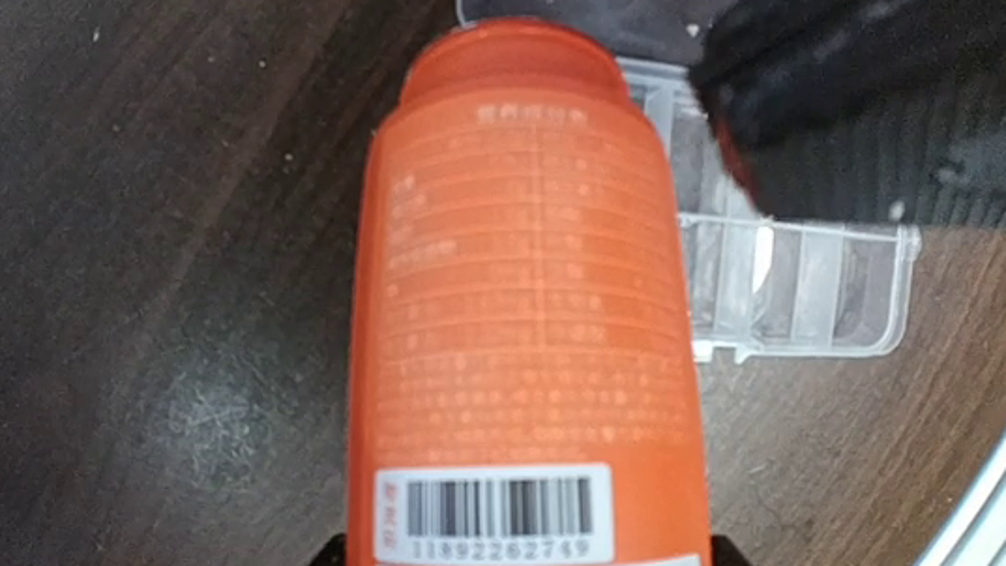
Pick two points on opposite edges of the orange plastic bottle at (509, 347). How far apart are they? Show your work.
Physical size ~ 4.4 cm
Opposite edges: (355, 347), (690, 347)
Size in the image = 690 - 355 = 335 px
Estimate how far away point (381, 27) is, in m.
0.152
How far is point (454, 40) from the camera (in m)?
0.099
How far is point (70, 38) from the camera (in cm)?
14.2
